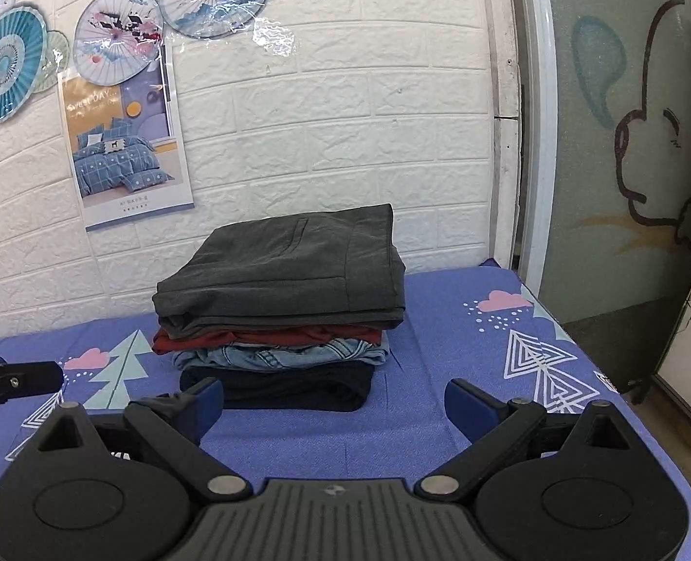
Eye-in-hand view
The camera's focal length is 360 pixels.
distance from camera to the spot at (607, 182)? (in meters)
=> 0.550 m.
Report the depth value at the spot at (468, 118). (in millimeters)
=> Approximately 501 mm.
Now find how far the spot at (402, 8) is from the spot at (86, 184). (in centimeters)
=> The distance is about 54.7 cm.
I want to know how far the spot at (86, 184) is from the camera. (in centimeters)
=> It's 45.1 cm away.
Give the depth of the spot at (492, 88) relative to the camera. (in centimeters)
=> Looks like 48.3 cm.
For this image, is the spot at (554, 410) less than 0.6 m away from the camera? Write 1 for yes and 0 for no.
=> 1
